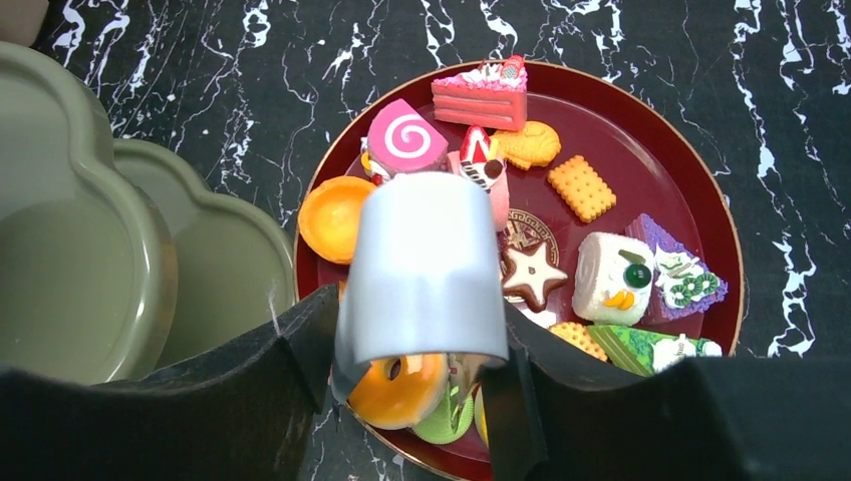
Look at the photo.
### I need to line up with the plate @ x=612, y=130. How far sideways?
(1) right by 15.8 cm
(2) left by 15.8 cm
(1) right by 15.8 cm

### What's the camera's distance to the plate @ x=612, y=130?
(1) 74.1 cm
(2) 34.3 cm
(3) 160.0 cm
(2) 34.3 cm

